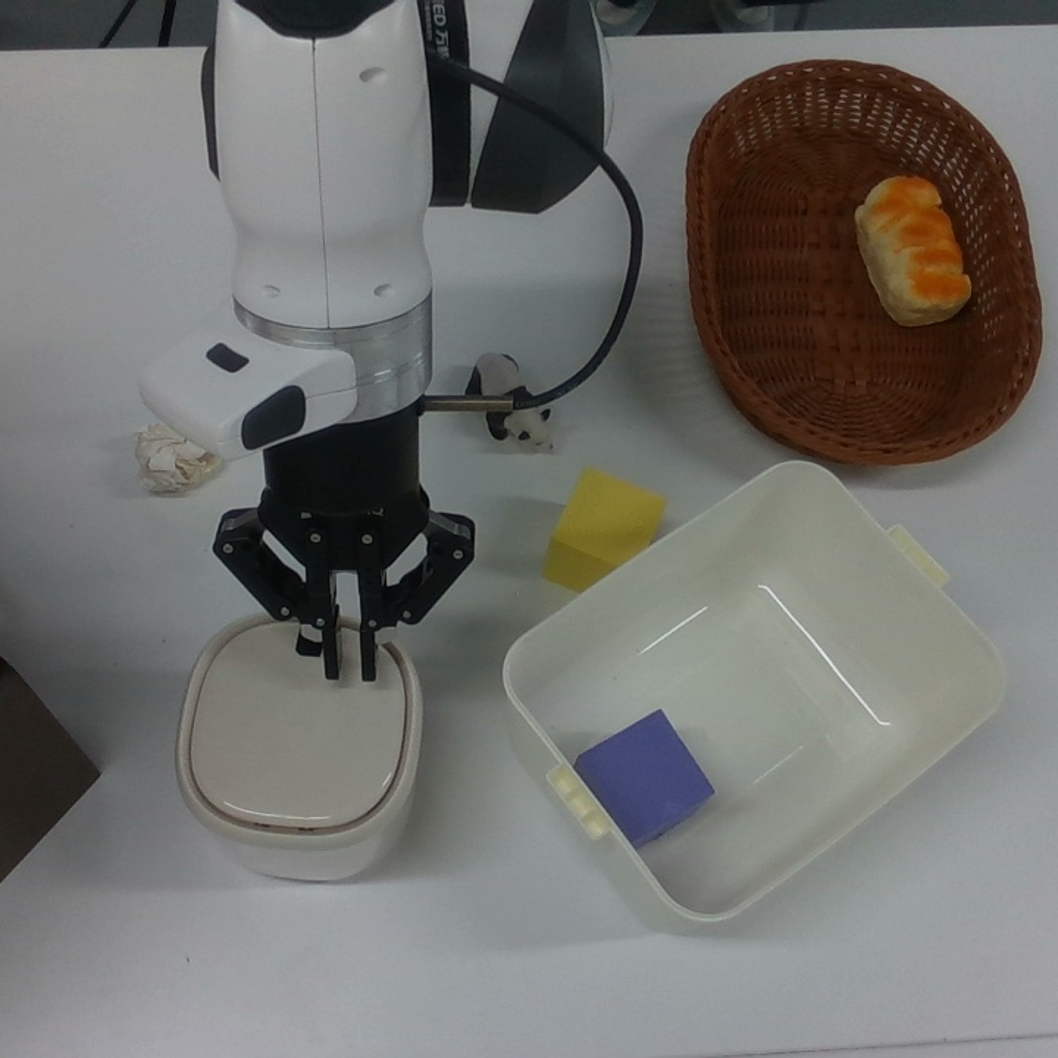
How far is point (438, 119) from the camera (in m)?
0.575
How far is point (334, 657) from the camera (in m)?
0.696
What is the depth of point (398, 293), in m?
0.546
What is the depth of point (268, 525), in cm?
64.4
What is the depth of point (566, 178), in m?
0.605
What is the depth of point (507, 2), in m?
0.577
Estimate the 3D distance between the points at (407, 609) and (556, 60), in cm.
27.3
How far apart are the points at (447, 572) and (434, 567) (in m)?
0.007
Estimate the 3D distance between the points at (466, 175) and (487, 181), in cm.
1.0
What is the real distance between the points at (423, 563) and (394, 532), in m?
0.035
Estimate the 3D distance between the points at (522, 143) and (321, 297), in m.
0.123
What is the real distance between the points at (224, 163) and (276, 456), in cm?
13.6
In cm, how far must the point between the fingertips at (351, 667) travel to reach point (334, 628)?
3.3
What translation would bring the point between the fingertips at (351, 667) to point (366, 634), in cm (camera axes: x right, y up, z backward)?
1.0, 2.1, 3.0
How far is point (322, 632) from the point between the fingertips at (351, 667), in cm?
3.9
